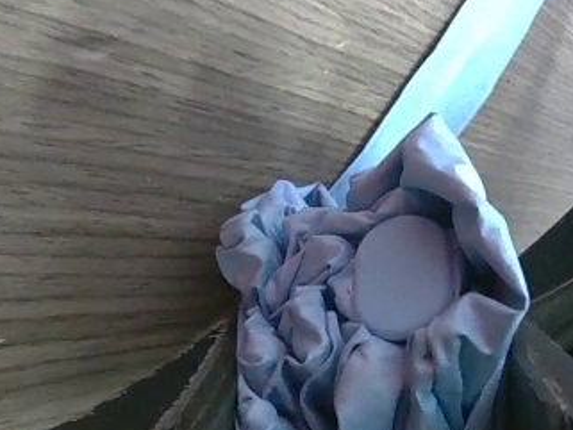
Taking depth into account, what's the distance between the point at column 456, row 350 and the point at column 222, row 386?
Roughly 0.033 meters in a straight line.
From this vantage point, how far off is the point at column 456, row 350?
I'd say 0.097 meters.
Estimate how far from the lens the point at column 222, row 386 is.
Roughly 0.100 meters.
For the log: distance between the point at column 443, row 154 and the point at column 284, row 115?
0.046 meters or so.
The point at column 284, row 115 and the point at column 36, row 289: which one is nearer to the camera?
The point at column 36, row 289 is in front.
